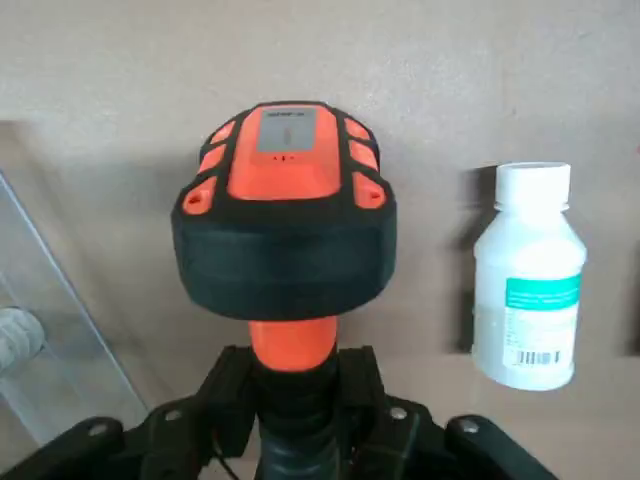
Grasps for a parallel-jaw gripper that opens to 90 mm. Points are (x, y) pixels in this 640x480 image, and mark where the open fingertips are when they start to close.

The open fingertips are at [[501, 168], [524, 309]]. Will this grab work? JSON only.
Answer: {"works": false, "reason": "too_narrow"}

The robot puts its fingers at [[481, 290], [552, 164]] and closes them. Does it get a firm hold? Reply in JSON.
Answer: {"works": false, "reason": "finger_hits_object"}

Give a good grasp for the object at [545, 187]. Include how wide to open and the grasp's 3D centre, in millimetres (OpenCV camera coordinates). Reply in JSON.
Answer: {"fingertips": [[424, 280], [600, 262]], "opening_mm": 86, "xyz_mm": [93, 14, 190]}

